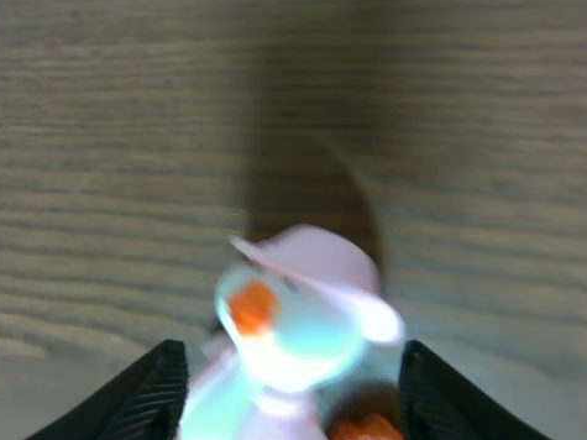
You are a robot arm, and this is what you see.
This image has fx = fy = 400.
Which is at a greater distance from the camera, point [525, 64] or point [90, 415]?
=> Comparing point [90, 415] and point [525, 64], the more distant object is point [525, 64].
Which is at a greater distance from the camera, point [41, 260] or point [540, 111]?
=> Comparing point [540, 111] and point [41, 260], the more distant object is point [41, 260].
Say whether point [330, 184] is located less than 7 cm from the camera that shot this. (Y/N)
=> N.
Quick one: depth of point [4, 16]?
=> From the lens, point [4, 16] is about 17.6 cm away.
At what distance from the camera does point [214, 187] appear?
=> Point [214, 187] has a depth from the camera of 17.2 cm.
